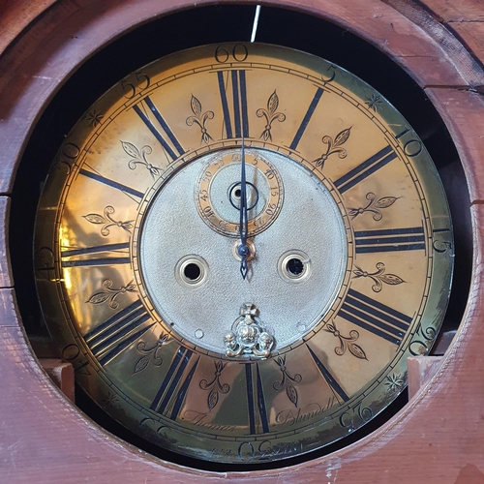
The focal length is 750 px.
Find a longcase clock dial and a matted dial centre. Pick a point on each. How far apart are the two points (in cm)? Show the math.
Longcase clock dial: at (242, 253), depth ≈ 54.0 cm
Matted dial centre: at (220, 267), depth ≈ 54.6 cm
Difference in the image plane ≈ 1.9 cm
Depth difference = 54.6 - 54.0 = 0.6 cm
Total distance = sqrt(difference in the image plane^2 + depth difference^2) = sqrt(1.9^2 + 0.6^2) = 2.0 cm
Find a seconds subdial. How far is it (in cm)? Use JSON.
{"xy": [229, 194], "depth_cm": 54.4}
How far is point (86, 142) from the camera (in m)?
0.548
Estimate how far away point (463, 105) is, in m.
0.505
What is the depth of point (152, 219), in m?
0.545
